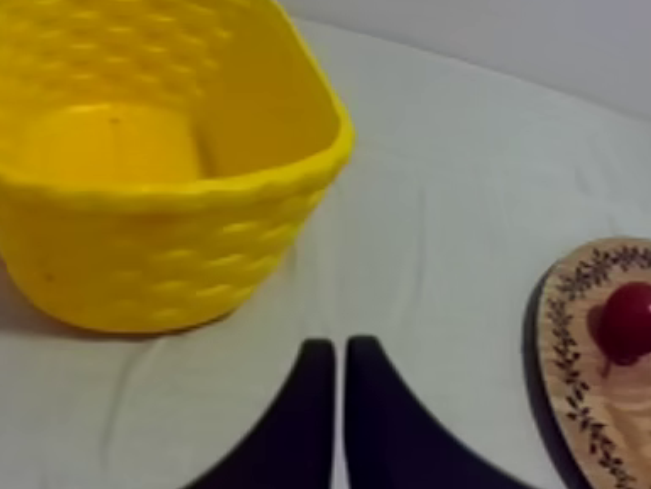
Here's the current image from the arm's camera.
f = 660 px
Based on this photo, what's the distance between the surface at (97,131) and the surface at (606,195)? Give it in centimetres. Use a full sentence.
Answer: A straight line from the surface at (97,131) to the surface at (606,195) would be 45.7 cm long.
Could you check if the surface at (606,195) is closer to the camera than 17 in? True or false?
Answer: False
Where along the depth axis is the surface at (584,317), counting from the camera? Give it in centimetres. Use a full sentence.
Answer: Measured from the camera, the surface at (584,317) is 42.9 cm away.
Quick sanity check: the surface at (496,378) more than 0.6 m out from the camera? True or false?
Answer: False
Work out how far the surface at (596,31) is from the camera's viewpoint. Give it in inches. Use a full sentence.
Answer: Seen from the camera, the surface at (596,31) lies at a depth of 26.8 in.
